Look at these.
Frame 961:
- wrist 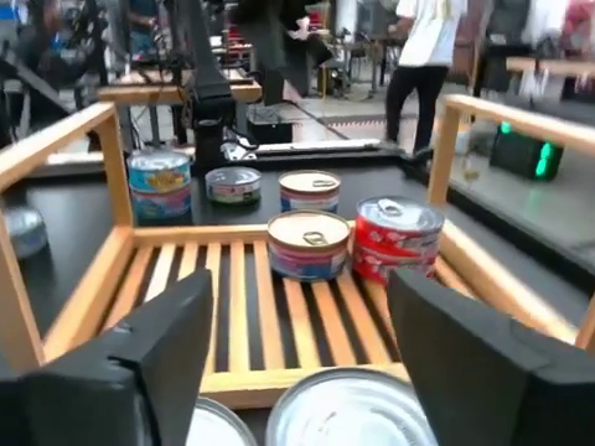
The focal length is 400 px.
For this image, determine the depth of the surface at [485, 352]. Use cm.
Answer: About 6.9 cm.
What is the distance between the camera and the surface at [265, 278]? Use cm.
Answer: About 42.2 cm.
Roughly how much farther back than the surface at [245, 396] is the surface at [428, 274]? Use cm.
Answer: About 15.8 cm.
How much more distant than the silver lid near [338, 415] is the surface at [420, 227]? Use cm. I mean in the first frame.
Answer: About 19.7 cm.
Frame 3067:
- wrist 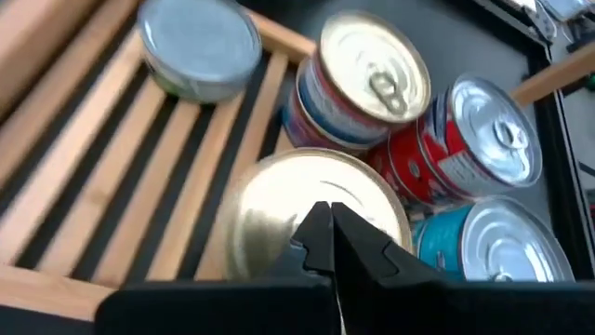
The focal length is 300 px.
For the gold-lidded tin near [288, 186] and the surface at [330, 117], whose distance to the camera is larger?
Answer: The surface at [330, 117].
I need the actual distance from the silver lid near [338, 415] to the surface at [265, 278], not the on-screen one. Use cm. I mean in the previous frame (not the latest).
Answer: About 23.3 cm.
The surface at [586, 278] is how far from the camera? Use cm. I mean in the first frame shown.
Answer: About 44.1 cm.
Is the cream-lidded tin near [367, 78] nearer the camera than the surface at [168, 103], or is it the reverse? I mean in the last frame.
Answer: The cream-lidded tin near [367, 78].
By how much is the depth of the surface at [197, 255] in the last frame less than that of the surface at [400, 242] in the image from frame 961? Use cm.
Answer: 19.6 cm.
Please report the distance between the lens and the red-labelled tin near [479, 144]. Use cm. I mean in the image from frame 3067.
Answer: About 19.2 cm.
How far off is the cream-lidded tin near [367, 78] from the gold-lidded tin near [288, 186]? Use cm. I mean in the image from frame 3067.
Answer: About 9.2 cm.
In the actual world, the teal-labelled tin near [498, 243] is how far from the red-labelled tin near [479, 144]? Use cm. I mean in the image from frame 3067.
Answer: About 6.3 cm.
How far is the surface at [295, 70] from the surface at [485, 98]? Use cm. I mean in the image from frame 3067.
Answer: About 16.1 cm.
